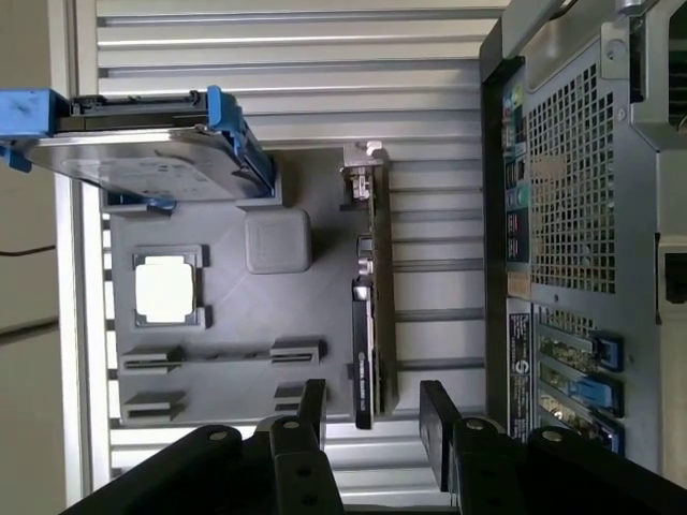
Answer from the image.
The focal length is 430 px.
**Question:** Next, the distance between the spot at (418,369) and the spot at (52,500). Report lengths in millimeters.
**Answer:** 1318 millimeters.

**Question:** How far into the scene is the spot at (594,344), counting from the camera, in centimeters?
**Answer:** 20.6 centimeters.

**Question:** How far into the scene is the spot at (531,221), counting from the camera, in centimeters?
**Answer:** 27.2 centimeters.

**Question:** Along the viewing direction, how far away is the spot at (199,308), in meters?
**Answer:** 0.317 meters.

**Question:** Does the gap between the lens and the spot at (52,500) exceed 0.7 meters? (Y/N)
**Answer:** Y.

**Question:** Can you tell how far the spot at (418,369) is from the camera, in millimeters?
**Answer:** 337 millimeters.

